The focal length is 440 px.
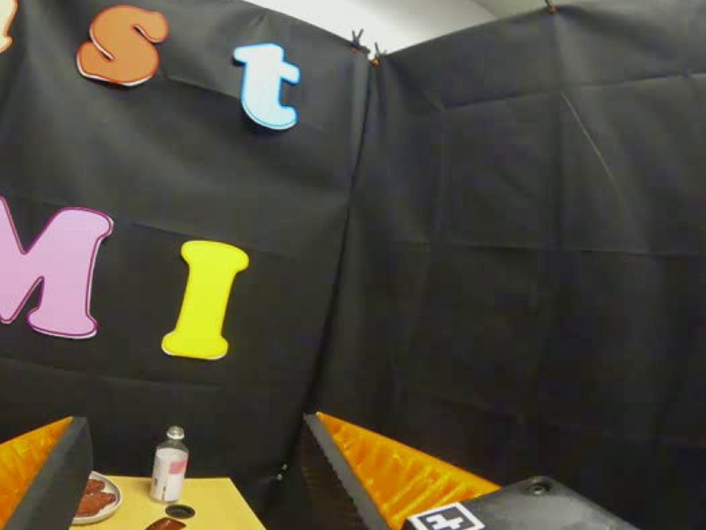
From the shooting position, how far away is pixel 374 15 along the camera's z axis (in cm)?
141.2

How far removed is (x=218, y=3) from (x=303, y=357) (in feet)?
3.545

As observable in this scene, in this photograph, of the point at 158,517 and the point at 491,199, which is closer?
the point at 158,517

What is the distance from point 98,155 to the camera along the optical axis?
2.474 ft

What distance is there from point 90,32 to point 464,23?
1.838m

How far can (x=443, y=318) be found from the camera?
0.912 metres

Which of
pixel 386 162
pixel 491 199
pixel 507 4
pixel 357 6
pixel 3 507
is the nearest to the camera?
pixel 3 507

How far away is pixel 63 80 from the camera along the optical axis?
68.9 cm

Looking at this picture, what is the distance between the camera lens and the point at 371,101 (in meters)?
1.185

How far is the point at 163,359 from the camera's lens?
2.807ft

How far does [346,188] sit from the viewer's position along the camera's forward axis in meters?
1.144

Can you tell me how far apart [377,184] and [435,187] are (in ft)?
0.596

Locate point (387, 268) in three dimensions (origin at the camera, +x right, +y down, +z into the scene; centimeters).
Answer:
(8.6, 1.0, 104.1)

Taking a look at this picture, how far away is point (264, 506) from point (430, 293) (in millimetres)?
793

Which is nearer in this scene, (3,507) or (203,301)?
(3,507)

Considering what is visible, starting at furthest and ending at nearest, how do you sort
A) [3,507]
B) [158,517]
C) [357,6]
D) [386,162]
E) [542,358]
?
1. [357,6]
2. [386,162]
3. [542,358]
4. [158,517]
5. [3,507]

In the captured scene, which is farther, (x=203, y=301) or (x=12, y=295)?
(x=203, y=301)

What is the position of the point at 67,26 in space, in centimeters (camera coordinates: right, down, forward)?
(-59.9, -62.9, 67.9)

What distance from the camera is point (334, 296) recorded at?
1.120 meters

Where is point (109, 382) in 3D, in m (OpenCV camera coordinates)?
(-0.494, 0.302, 0.785)

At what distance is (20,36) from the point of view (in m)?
0.612

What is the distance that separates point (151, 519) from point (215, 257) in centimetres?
63.9

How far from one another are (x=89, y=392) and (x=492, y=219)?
941mm
